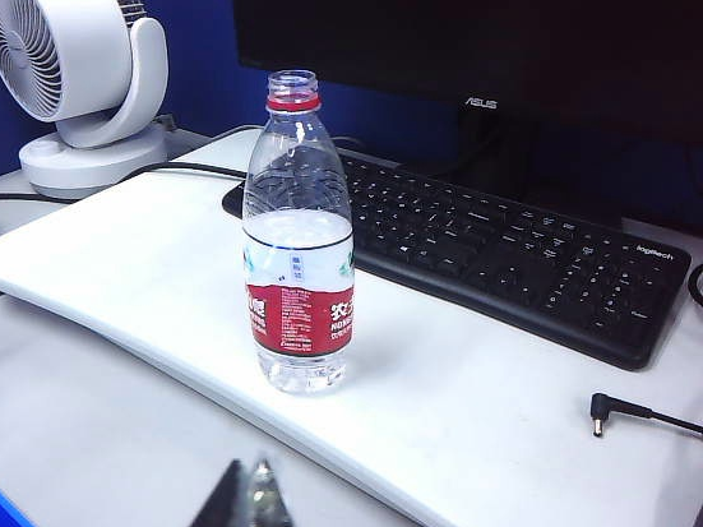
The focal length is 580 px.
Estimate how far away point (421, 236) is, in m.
0.559
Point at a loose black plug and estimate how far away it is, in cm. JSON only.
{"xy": [604, 408], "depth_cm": 38.6}
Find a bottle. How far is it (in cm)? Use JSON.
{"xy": [297, 237], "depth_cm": 35.9}
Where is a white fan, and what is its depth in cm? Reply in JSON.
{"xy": [79, 65], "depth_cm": 71.9}
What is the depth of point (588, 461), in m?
0.367
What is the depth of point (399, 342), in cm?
46.6
